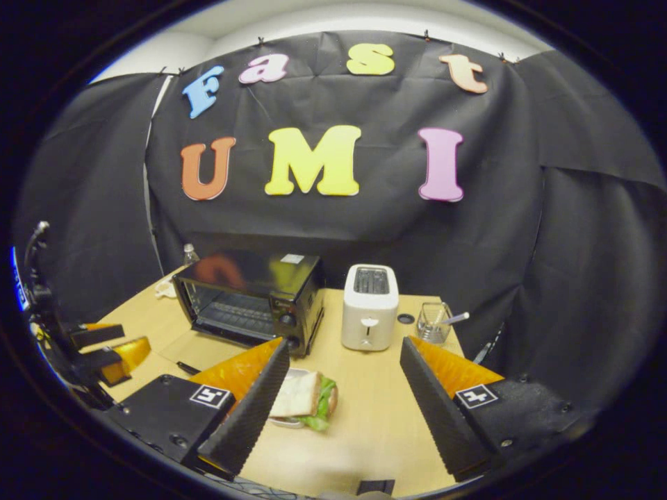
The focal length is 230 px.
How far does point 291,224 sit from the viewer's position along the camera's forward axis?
78.9 centimetres

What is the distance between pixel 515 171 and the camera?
0.562 meters

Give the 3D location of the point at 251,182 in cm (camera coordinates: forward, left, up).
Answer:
(77.2, 31.5, 29.2)

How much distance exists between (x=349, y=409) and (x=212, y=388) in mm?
362

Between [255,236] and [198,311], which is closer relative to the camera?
[198,311]

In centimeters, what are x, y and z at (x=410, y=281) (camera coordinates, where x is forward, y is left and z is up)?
(76.6, -27.9, -13.0)

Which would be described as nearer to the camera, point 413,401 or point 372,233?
point 413,401

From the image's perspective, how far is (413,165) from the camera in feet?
2.149

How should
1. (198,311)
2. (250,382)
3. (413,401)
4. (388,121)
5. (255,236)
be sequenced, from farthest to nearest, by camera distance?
1. (255,236)
2. (388,121)
3. (198,311)
4. (413,401)
5. (250,382)

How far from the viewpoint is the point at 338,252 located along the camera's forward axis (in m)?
0.779

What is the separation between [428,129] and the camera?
60.2 centimetres

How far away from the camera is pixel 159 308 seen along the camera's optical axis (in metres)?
0.553

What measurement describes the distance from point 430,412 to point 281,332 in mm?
395

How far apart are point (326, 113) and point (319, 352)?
0.851 metres

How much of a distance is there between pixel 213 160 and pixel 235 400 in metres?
0.958

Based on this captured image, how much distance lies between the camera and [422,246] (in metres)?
0.724

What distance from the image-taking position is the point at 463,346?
31.72 inches

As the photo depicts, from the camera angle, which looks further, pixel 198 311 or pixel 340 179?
pixel 340 179

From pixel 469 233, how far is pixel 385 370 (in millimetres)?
587

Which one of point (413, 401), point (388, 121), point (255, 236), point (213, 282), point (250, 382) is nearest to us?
point (250, 382)

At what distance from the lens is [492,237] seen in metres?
0.657

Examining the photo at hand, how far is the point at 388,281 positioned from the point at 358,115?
639 mm

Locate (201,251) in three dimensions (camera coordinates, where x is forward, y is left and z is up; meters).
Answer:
(0.884, 0.607, -0.002)
